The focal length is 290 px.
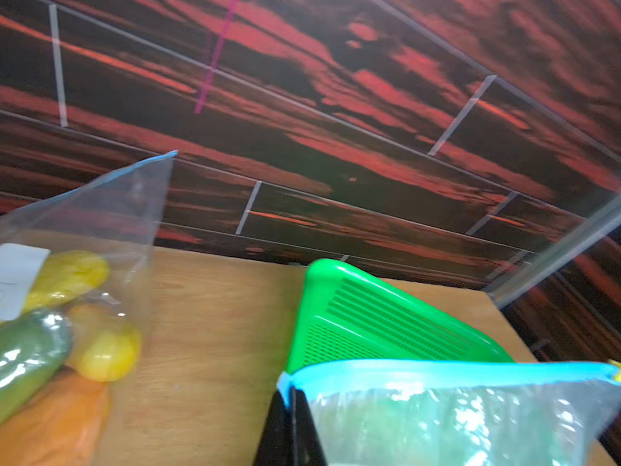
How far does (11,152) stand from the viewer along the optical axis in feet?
0.90

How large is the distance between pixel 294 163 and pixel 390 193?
0.18 metres

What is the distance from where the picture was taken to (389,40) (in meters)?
0.31

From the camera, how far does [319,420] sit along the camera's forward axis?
137 mm

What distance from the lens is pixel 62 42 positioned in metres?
0.23

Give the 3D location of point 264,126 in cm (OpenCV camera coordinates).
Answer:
(-5.5, -11.6, 33.3)

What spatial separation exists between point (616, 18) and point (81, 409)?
0.67 metres

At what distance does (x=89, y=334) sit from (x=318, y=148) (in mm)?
309

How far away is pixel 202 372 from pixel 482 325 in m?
0.65

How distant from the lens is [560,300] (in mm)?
726

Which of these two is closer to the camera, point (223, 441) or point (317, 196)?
point (223, 441)

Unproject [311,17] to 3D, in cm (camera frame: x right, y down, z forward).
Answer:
(-0.1, -18.9, 27.5)

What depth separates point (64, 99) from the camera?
10.10 inches

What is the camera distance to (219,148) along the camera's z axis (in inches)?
13.26

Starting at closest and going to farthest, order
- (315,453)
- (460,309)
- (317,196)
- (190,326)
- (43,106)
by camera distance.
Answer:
(315,453), (43,106), (190,326), (317,196), (460,309)

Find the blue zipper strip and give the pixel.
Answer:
(439, 368)

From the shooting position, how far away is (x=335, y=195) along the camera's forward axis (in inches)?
17.61

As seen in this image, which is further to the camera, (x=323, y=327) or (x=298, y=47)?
(x=323, y=327)
